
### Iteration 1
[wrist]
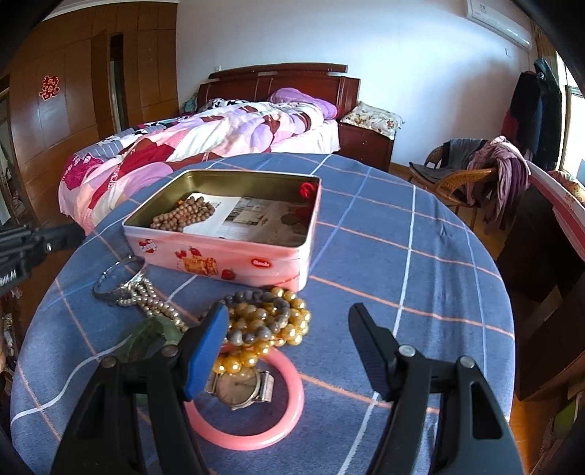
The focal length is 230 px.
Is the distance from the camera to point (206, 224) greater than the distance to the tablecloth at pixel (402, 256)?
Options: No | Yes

Yes


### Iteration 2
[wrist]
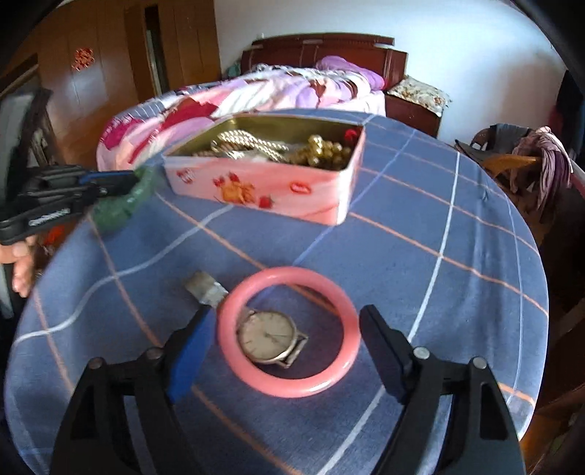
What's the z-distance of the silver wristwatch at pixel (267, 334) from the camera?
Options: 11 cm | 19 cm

11 cm

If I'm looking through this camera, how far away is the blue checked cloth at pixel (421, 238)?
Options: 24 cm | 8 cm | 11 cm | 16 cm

16 cm

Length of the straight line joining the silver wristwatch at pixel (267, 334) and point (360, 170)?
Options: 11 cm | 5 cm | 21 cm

21 cm

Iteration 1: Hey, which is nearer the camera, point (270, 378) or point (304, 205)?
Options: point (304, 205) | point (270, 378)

point (270, 378)

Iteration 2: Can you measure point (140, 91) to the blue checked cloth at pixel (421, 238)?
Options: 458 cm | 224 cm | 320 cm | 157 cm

320 cm


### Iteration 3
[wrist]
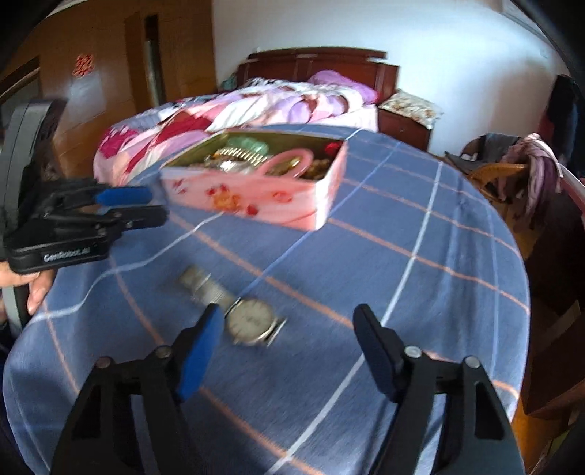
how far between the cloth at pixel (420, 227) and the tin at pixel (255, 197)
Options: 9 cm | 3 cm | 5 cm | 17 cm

17 cm

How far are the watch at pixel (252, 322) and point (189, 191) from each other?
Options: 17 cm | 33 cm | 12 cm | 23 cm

17 cm

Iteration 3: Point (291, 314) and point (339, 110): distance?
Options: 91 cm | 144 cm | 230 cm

144 cm

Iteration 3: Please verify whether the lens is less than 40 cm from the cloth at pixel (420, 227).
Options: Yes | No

Yes

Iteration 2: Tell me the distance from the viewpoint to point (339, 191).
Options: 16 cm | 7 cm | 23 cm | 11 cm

16 cm

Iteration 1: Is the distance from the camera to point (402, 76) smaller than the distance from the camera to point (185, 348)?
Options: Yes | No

No

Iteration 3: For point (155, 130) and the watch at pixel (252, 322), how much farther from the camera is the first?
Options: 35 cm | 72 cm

72 cm

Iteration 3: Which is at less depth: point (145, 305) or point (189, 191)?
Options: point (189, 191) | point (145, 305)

point (145, 305)

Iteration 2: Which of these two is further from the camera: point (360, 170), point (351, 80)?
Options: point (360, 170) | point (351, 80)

point (351, 80)

